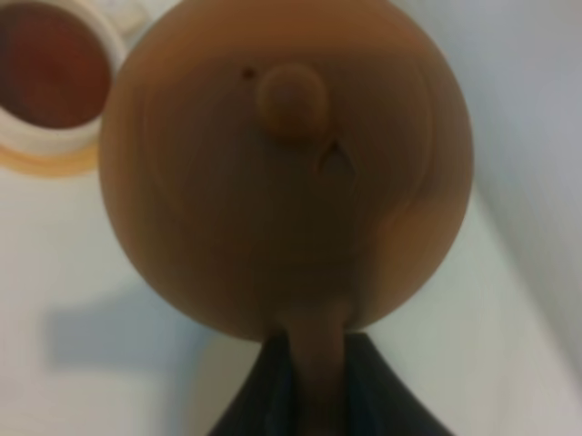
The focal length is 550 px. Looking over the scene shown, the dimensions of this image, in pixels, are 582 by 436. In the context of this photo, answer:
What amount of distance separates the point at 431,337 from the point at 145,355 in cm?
17.4

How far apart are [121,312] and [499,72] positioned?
0.28 metres

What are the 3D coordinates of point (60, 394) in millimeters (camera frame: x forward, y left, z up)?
(218, 91, -68)

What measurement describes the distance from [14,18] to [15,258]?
8.7 cm

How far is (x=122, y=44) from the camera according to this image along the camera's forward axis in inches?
7.92

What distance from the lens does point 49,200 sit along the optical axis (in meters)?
0.22

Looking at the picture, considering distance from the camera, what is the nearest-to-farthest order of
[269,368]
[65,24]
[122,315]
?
[269,368] → [65,24] → [122,315]

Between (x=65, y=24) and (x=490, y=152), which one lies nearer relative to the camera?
(x=65, y=24)

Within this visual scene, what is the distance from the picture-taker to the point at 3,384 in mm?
208

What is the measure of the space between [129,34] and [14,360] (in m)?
0.13

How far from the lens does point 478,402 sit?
34.9 cm

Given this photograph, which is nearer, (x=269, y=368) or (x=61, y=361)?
(x=269, y=368)

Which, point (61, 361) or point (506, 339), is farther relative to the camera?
point (506, 339)

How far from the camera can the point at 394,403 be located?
0.268ft

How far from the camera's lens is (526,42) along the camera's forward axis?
1.213 ft

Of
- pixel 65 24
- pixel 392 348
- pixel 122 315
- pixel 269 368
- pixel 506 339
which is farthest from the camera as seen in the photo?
pixel 506 339

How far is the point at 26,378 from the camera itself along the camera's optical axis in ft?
0.70

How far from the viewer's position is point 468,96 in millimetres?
364

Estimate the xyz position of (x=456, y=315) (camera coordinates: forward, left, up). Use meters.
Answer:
(0.347, -0.102, -0.060)

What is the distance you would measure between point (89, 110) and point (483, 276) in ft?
0.88

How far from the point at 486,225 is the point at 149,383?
0.24 m

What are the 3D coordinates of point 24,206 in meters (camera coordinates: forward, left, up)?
(0.216, 0.104, 0.005)

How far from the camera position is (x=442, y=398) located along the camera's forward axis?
33.2 cm
